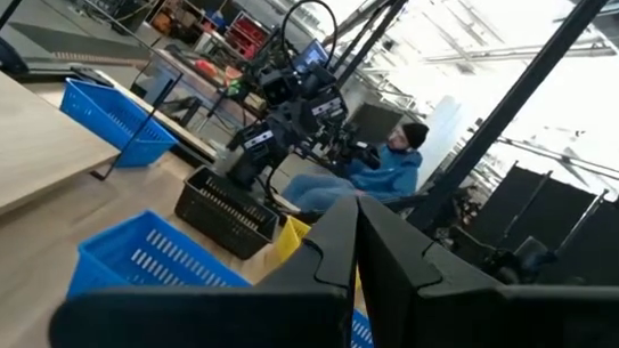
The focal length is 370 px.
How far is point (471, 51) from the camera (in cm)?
365.2
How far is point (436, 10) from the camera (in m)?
3.517
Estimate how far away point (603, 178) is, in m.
2.785
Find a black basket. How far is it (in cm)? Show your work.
Location: (220, 210)
Endpoints: (184, 186), (267, 243)
Apparent size = √((267 − 184)² + (243 − 186)²) = 101 px
Physical size ≈ 14.5 cm
Depth = focal length × physical size / apparent size = 370 × 14.5 / 101 = 53.1 cm
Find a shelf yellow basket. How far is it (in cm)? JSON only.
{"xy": [284, 241], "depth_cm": 65.5}
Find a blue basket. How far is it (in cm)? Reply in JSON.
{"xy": [94, 115], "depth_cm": 52.3}
